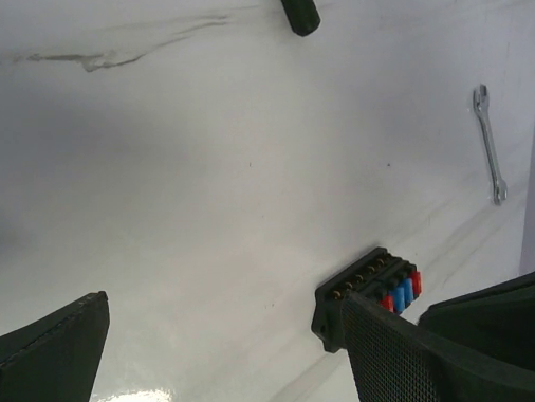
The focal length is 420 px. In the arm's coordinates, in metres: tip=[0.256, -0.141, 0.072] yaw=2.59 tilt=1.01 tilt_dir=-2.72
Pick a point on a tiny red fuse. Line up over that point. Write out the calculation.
Tiny red fuse: pixel (416, 274)
Where the gripper would land: (119, 274)
Offset right in the image ~ 0.242 m
Offset up in the image ~ -0.023 m
Image right, in the arm's axes = (cos(yaw), sin(yaw)) = (cos(2.59), sin(2.59)) = (-0.852, 0.524)
Image up, in the arm's axes = (-sin(yaw), cos(yaw)) = (-0.524, -0.852)
Move = offset right * image right + offset up * image up = 0.242 * (-0.852, 0.524) + (-0.023) * (-0.524, -0.852) = (-0.194, 0.146) m
New position = tip + move = (0.256, -0.141) + (-0.194, 0.146) = (0.062, 0.005) m
Length of the move = sqrt((-0.194)**2 + 0.146**2) = 0.243 m
Lined up already (within 0.02 m)? 0.243 >= 0.02, so no
